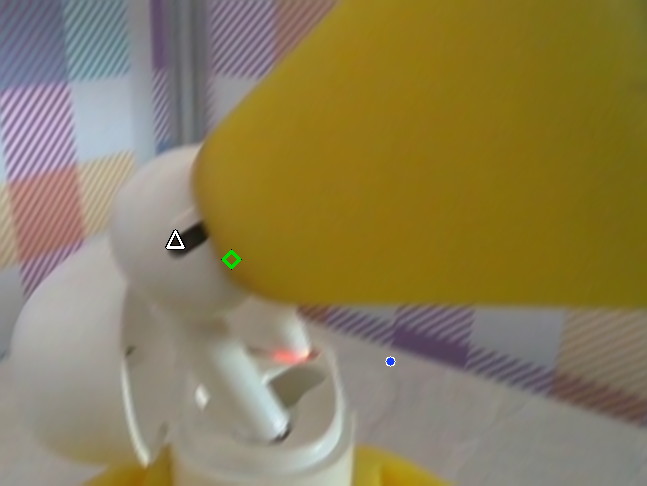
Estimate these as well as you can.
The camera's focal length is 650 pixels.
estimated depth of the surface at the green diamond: 5.5cm.
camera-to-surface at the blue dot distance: 65.5cm.
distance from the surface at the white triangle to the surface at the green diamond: 0.5cm.
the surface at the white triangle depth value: 5.5cm.
